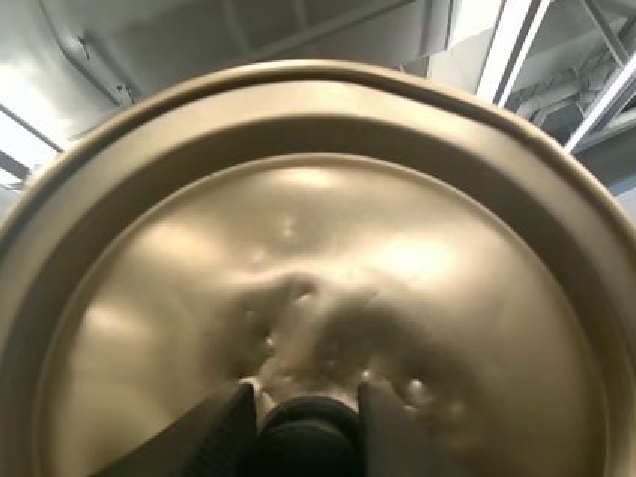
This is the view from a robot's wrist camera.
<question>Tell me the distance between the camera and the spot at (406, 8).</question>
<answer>In this image, the depth of the spot at (406, 8) is roughly 2.40 meters.</answer>
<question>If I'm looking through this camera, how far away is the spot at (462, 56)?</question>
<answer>The camera depth at the spot at (462, 56) is 2.97 meters.</answer>
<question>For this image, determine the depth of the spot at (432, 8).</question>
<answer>The depth of the spot at (432, 8) is 2.43 meters.</answer>
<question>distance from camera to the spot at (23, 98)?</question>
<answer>The spot at (23, 98) sits 2.32 meters from the camera.</answer>
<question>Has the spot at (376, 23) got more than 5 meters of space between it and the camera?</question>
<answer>nope</answer>
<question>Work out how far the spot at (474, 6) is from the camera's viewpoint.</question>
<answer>The picture puts the spot at (474, 6) at a depth of 2.48 meters.</answer>
